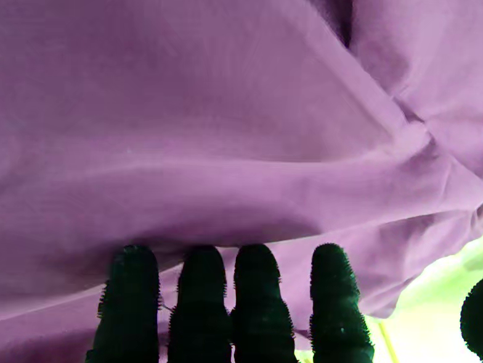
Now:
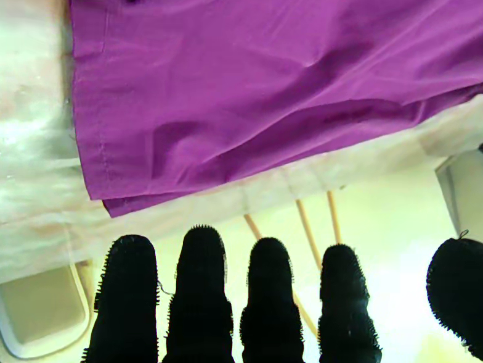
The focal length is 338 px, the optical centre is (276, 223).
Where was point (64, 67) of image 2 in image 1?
hidden
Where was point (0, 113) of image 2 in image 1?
hidden
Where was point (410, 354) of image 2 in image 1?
out of view
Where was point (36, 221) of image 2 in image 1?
out of view
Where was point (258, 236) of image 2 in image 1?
out of view
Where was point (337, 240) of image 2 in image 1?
out of view
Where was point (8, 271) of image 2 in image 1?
out of view
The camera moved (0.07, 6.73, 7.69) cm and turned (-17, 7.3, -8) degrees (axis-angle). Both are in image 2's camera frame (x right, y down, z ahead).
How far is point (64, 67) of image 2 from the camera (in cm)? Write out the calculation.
In image 1: hidden, so can't triangulate
Estimated depth ≈ 16.0 cm
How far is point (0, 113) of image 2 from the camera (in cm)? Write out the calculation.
In image 1: hidden, so can't triangulate
Estimated depth ≈ 17.3 cm
